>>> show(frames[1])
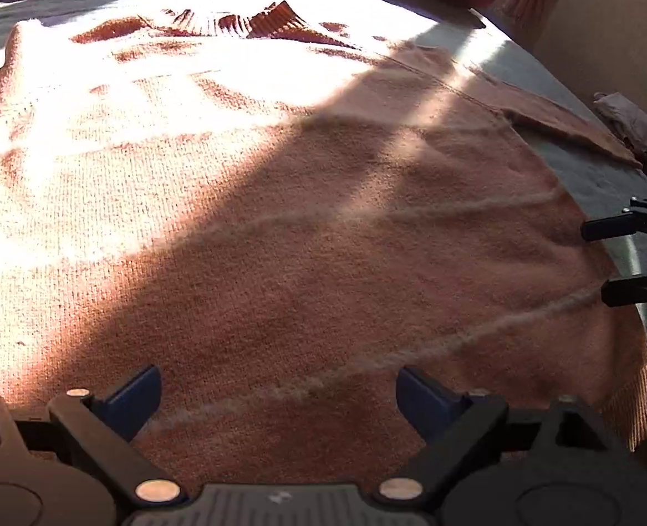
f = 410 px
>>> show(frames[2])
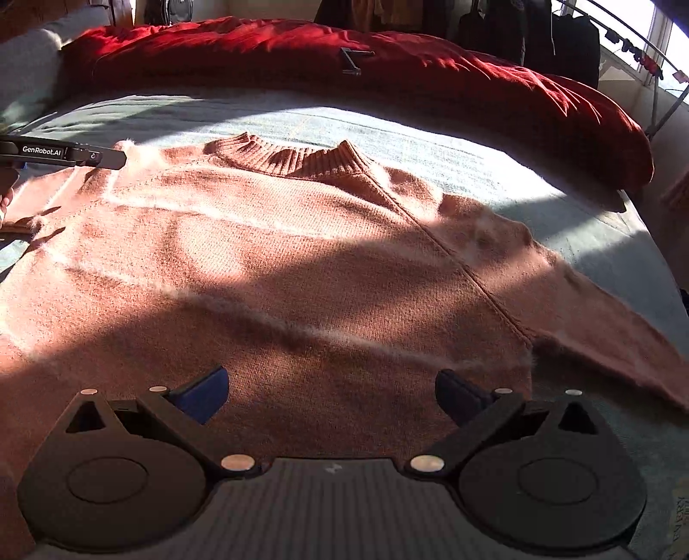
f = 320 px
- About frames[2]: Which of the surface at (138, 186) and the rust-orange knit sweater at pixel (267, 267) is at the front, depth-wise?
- the rust-orange knit sweater at pixel (267, 267)
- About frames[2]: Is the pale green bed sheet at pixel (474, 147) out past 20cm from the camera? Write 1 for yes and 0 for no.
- 1
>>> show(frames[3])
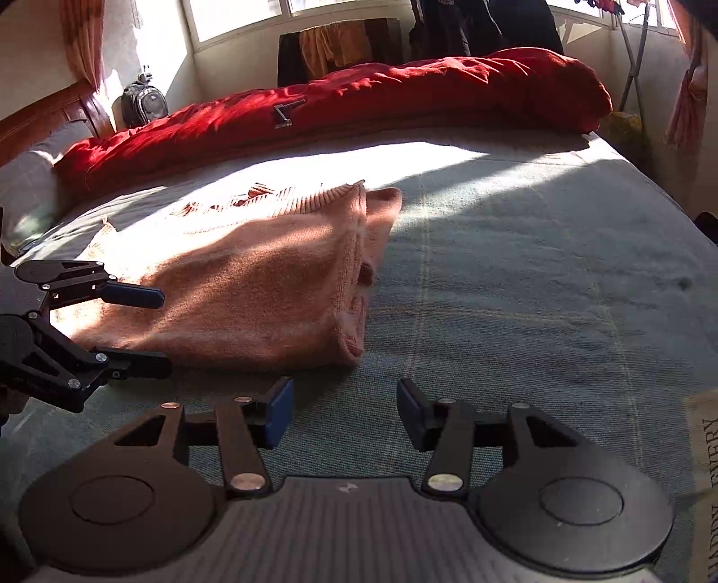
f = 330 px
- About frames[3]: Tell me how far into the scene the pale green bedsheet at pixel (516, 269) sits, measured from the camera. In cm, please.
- 26.0cm
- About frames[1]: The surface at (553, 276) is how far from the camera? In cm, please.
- 26.8cm
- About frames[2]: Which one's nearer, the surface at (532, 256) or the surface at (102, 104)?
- the surface at (532, 256)
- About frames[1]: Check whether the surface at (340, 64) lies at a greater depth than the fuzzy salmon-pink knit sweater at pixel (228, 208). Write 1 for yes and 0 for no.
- 1
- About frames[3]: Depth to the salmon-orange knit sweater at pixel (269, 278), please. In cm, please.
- 25.8cm
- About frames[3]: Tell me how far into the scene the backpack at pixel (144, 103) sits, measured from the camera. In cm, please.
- 137.2cm
